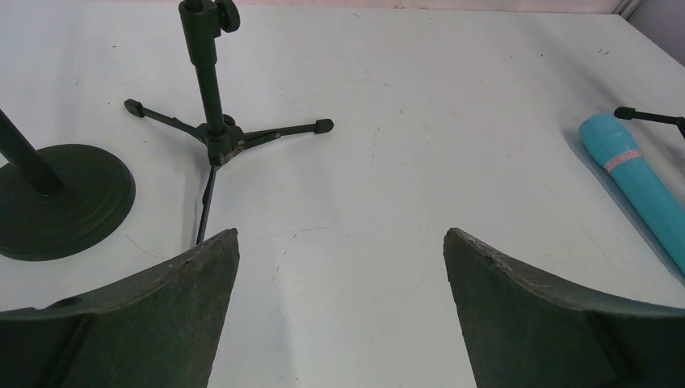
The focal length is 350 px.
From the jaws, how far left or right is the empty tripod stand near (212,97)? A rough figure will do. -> My estimate is 4in to the left.
